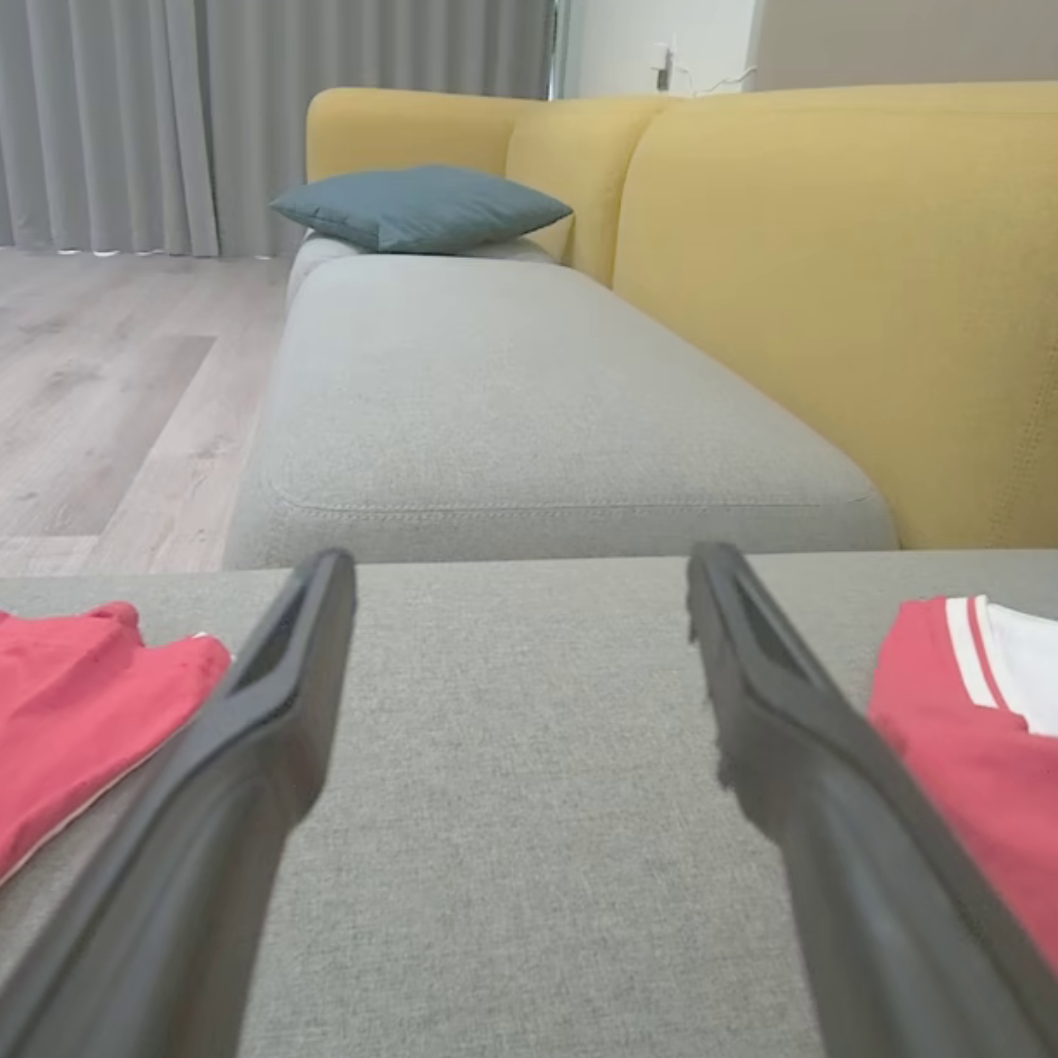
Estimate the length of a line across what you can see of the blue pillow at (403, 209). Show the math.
True size ≈ 64.4 cm
Edge pixels: (274, 209), (569, 209)
Size in pixels = 569 - 274 = 295 px
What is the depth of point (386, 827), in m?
0.286
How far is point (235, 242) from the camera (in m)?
3.559
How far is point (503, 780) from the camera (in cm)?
30.8
